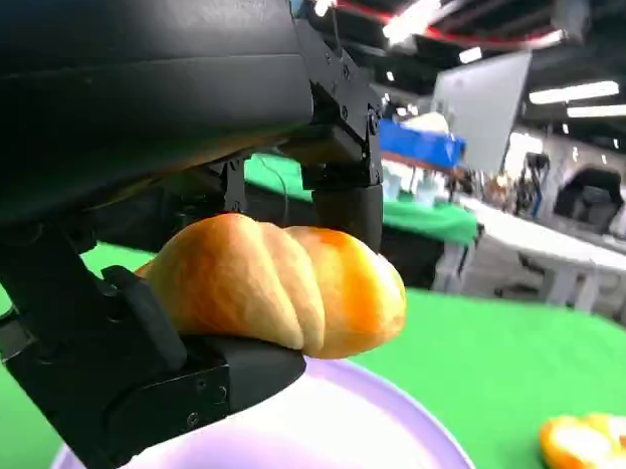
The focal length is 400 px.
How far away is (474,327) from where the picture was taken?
0.458 m

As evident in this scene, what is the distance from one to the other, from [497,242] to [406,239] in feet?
0.745

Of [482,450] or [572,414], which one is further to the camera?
[572,414]

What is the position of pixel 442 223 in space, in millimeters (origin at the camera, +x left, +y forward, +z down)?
(-270, 821, -23)

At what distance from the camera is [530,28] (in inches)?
170.38

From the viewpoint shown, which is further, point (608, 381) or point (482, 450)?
point (608, 381)

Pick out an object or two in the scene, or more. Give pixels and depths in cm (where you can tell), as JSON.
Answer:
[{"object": "bread", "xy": [280, 284]}, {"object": "plate", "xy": [346, 435], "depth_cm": 23.4}]

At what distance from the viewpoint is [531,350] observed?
424 mm

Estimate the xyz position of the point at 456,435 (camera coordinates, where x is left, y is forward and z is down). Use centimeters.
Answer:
(-9.7, 26.3, 13.7)

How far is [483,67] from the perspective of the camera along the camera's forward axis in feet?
4.027

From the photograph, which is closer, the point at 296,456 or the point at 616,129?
the point at 296,456

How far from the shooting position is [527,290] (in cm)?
248.1

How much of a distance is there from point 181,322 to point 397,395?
19.2cm

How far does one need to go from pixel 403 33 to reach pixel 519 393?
5.400m

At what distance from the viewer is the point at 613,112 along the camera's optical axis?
163.66 inches

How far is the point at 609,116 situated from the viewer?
4.159 meters

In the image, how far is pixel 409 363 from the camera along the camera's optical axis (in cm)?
34.8

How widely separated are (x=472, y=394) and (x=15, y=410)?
309 mm
